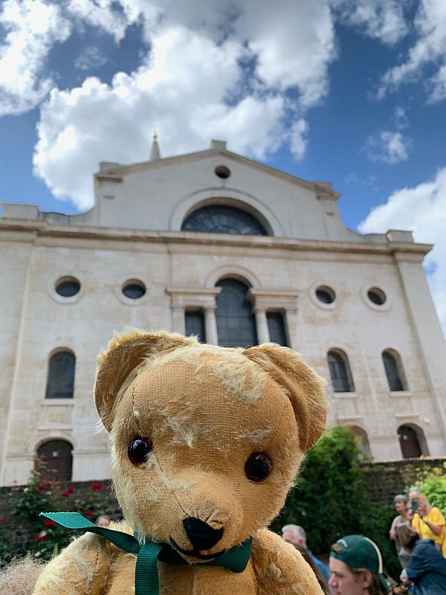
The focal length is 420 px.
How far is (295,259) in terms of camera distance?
17.0 metres

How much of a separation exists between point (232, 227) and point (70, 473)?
36.1 feet

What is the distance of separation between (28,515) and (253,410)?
863 cm

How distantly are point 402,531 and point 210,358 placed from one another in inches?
227

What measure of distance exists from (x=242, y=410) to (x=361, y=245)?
17.1 m

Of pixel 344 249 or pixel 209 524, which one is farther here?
pixel 344 249

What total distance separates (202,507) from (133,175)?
17301mm

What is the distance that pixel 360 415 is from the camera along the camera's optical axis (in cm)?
1479

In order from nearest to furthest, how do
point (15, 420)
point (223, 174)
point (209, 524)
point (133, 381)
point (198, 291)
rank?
1. point (209, 524)
2. point (133, 381)
3. point (15, 420)
4. point (198, 291)
5. point (223, 174)

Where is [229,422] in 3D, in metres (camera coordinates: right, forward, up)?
(0.03, 1.76, -0.53)

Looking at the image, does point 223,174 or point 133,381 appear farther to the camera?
point 223,174

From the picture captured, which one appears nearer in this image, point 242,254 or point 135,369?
point 135,369

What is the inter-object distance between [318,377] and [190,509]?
3.01 ft

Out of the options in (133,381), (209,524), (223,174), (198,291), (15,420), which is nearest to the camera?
(209,524)

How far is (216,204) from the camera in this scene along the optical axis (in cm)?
1838

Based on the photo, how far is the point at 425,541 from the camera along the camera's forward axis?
4602mm

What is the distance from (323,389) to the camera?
83.6 inches

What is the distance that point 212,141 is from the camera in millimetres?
19484

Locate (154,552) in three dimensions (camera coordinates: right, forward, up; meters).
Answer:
(-0.26, 1.62, -0.99)

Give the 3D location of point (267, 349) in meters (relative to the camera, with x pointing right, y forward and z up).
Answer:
(0.22, 2.10, -0.26)

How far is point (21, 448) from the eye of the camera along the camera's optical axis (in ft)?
39.8

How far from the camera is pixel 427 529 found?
5.99m

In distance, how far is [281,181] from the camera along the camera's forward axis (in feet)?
63.1
